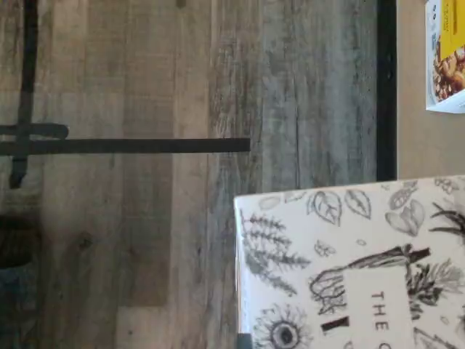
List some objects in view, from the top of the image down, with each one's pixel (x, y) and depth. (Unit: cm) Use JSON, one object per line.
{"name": "white yellow food box", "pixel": [445, 19], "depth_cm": 46.8}
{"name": "black metal frame", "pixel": [386, 51], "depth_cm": 56.8}
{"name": "black metal frame", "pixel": [30, 138], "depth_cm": 57.3}

